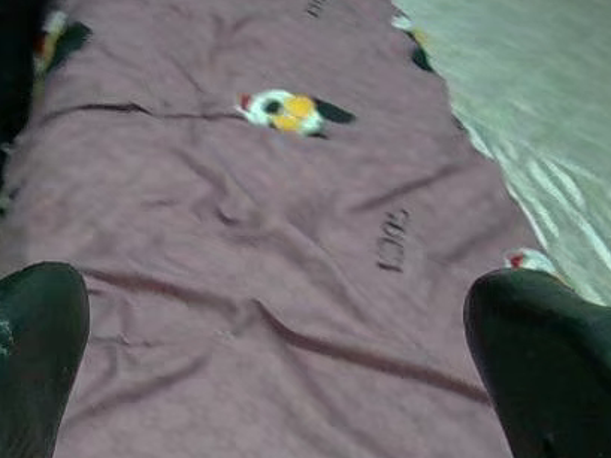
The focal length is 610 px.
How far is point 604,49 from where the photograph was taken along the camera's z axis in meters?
1.170

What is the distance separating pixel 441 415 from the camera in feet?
1.474

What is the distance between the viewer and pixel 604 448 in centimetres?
6.8

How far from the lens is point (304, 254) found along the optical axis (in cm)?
52.6

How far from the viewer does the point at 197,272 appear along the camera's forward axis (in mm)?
485

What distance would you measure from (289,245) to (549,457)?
454mm

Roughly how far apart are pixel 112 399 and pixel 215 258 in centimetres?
15.3

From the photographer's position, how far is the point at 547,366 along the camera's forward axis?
0.260 ft

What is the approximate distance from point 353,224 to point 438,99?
304mm

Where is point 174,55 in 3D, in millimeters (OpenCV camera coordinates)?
(-161, -211, 740)

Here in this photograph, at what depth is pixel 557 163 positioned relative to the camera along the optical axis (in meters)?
0.824

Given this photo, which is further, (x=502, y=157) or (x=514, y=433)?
(x=502, y=157)

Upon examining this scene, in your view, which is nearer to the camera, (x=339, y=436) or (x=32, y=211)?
(x=339, y=436)

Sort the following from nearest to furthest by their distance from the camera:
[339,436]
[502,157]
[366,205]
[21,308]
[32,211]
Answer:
[21,308] → [339,436] → [32,211] → [366,205] → [502,157]

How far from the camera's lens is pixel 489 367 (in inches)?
3.83

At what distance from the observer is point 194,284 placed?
47.0cm

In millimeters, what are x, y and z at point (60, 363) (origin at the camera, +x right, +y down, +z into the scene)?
(-36, 20, 86)

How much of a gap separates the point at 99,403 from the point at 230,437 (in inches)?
3.53

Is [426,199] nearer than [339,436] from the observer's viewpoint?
No

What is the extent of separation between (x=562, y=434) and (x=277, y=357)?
382mm

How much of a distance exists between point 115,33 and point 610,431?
0.774 m

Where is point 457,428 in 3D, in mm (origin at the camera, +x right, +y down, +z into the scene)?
(108, 144, 443)

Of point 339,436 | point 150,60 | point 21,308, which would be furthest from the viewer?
point 150,60
